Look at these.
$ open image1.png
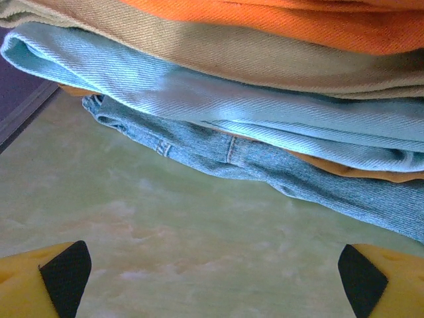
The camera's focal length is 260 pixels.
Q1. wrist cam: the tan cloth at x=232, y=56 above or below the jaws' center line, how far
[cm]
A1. up: 5.3 centimeters

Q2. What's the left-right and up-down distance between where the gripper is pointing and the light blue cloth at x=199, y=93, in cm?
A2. left: 1.0 centimeters, up: 3.2 centimeters

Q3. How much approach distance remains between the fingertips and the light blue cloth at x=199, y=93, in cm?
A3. 8.3 centimeters

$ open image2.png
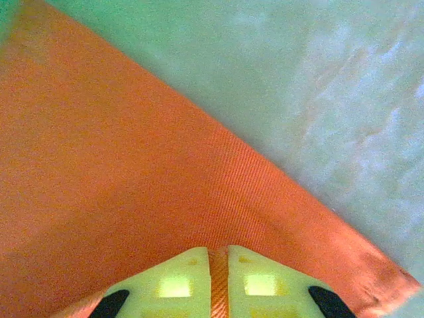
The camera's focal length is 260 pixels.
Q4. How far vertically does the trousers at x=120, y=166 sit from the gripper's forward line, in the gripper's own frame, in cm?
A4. up: 2.2 centimeters

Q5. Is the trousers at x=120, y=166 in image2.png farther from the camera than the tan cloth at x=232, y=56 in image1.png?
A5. nope

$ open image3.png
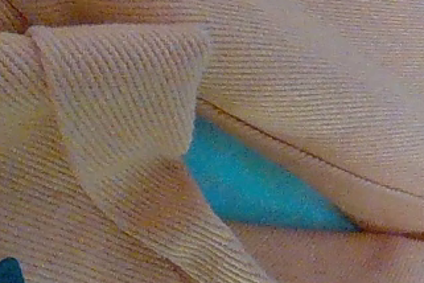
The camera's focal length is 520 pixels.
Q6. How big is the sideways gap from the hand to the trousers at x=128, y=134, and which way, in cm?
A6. left: 2.2 centimeters

